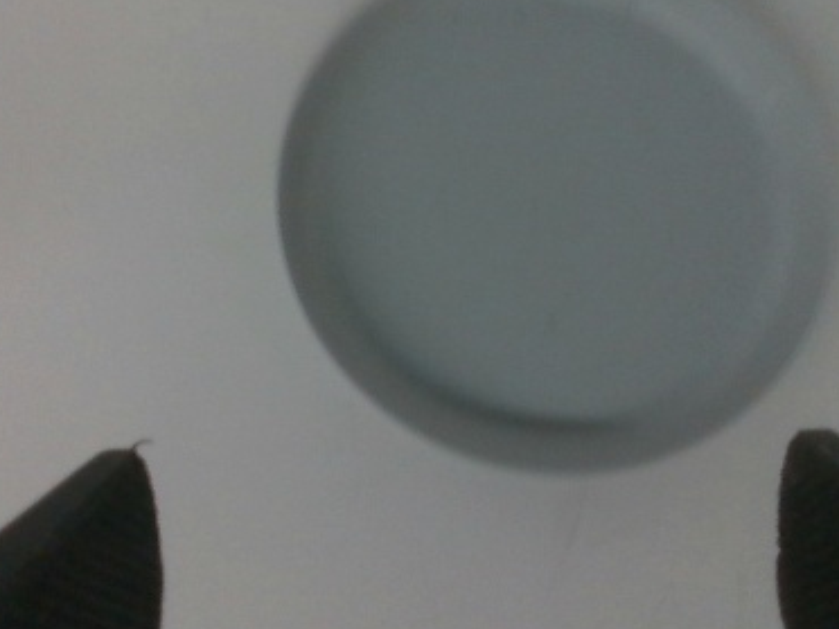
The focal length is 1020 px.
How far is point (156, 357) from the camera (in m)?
0.33
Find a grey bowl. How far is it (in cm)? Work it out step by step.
Position in the image: (553, 217)
Opposite edges: (278, 198), (828, 198)
Apparent size = 828 - 278 = 550 px
Actual size ~ 18.6 cm
Distance from the camera = focal length * actual size / apparent size = 1020 * 18.6 / 550 = 34.5 cm
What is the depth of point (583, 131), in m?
0.34
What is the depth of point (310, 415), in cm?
33.0
